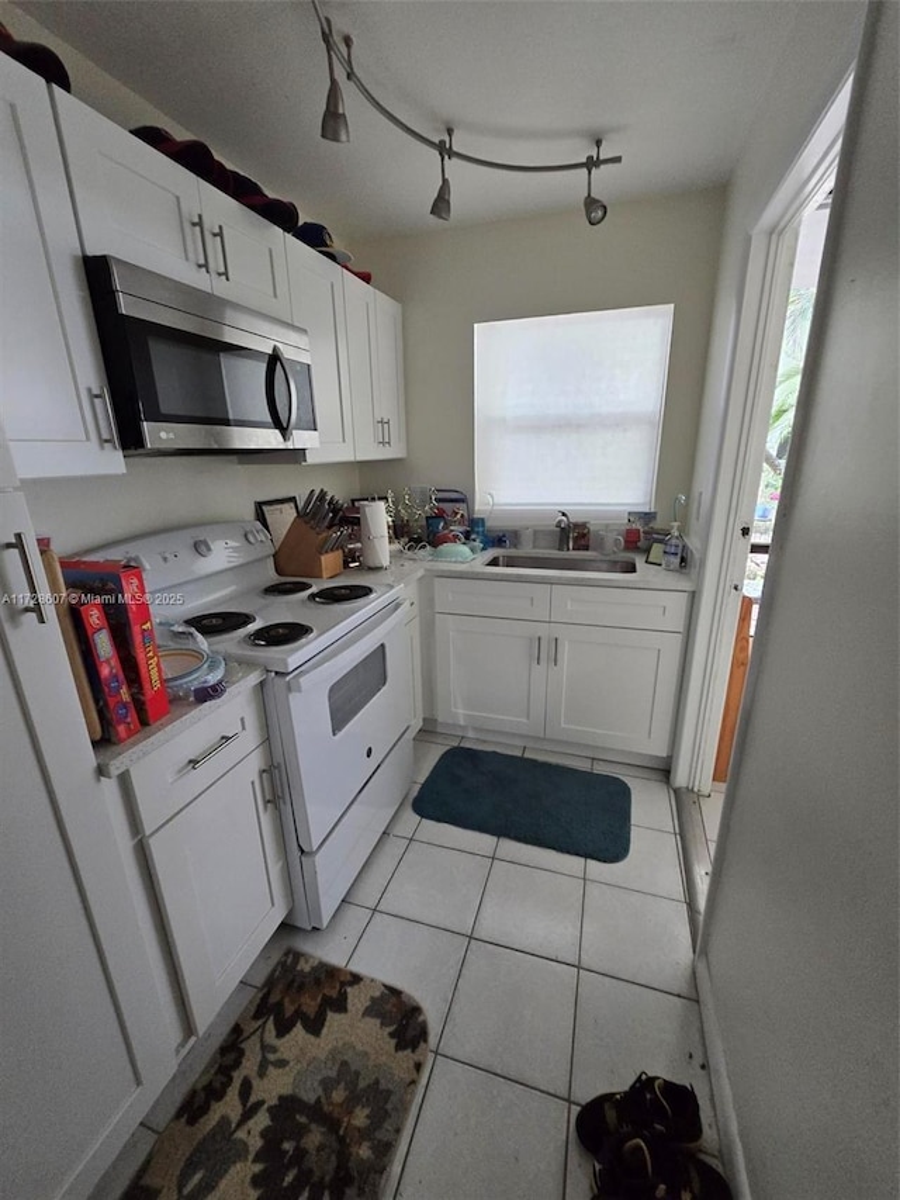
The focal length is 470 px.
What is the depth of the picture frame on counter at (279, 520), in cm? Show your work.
Opposite edges: (275, 498), (275, 550)
True span ~ 23.1 cm
Span in the image = 550 - 498 = 52 px
Distance from the camera = focal length * true span / span in the image = 470 * 23.1 / 52 = 208.8 cm
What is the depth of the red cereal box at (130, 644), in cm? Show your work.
Opposite edges: (65, 559), (157, 723)
True span ~ 37.9 cm
Span in the image = sqrt((157 - 65)**2 + (723 - 559)**2) = 188 px
Distance from the camera = focal length * true span / span in the image = 470 * 37.9 / 188 = 94.8 cm
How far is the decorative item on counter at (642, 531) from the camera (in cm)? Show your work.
Opposite edges: (639, 511), (639, 551)
True span ~ 21.3 cm
Span in the image = 551 - 511 = 40 px
Distance from the camera = focal length * true span / span in the image = 470 * 21.3 / 40 = 250.3 cm
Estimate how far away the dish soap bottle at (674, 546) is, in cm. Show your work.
Opposite edges: (676, 521), (672, 571)
True span ~ 23.0 cm
Span in the image = sqrt((676 - 672)**2 + (571 - 521)**2) = 50 px
Distance from the camera = focal length * true span / span in the image = 470 * 23.0 / 50 = 216.2 cm
